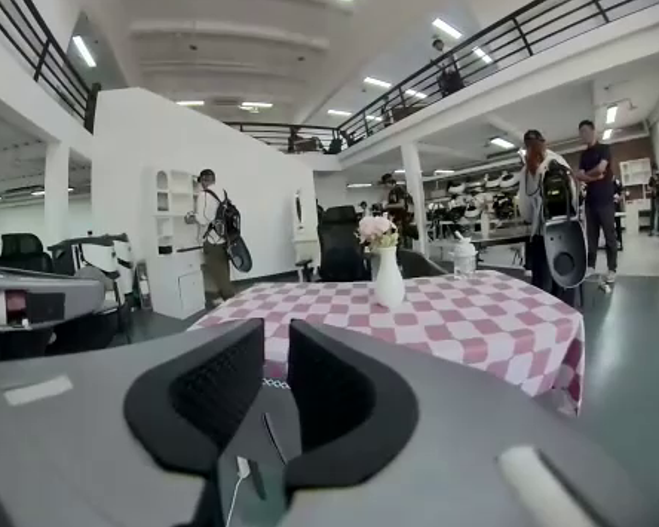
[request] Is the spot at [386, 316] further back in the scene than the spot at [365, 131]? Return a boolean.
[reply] false
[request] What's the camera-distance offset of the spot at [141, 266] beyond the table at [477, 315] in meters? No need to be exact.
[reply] 1.7 m
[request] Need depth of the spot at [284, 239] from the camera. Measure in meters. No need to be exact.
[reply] 3.9 m
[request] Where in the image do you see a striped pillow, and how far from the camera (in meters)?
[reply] striped pillow not found
